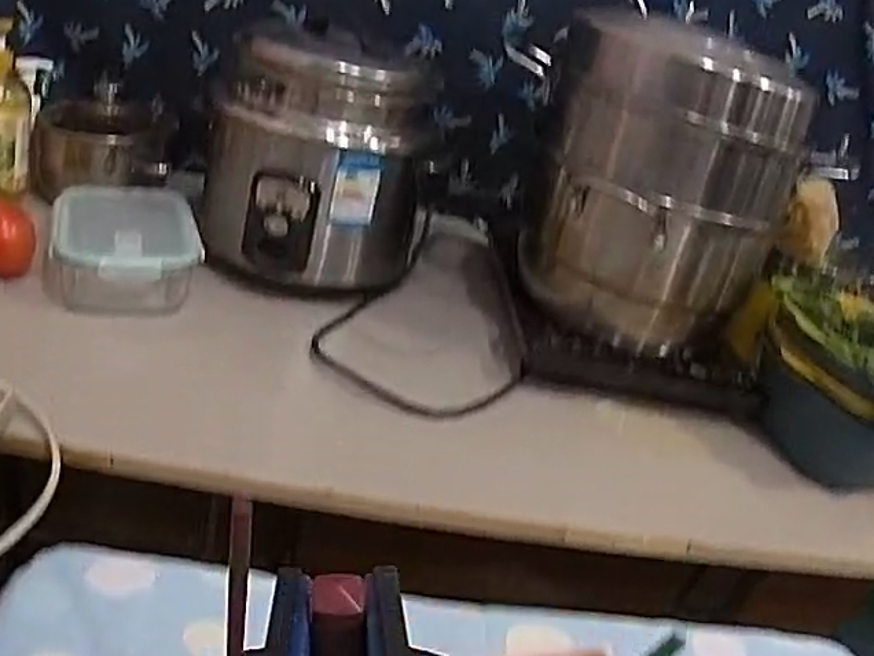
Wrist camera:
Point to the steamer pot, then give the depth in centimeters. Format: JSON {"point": [679, 195], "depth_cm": 73}
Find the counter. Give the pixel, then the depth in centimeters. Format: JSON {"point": [335, 388], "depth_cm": 77}
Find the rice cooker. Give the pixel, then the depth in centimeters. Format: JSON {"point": [315, 195], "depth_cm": 84}
